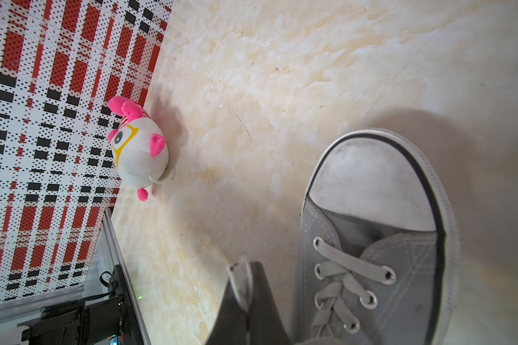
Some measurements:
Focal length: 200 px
[request] How much do the fingers need to go left or right to get in line with the pink-and-white plush toy seen at (140, 153)?
[reply] Left 174 mm.
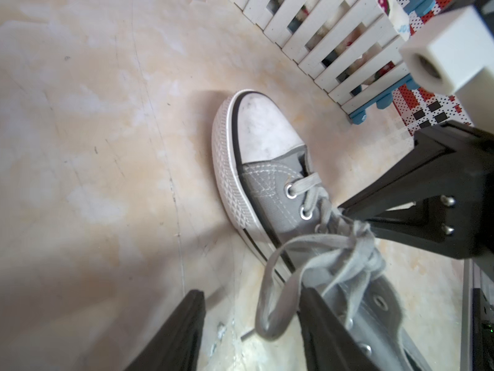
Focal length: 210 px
[request] How much do the fingers need to go left or right to get in line with the grey canvas sneaker seen at (314, 248)?
[reply] Right 35 mm.
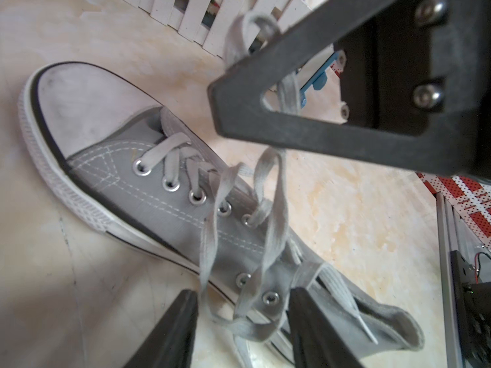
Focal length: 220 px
[request] How much do the fingers need to go left or right to get in line with the grey sneaker seen at (126, 166)?
[reply] Left 59 mm.
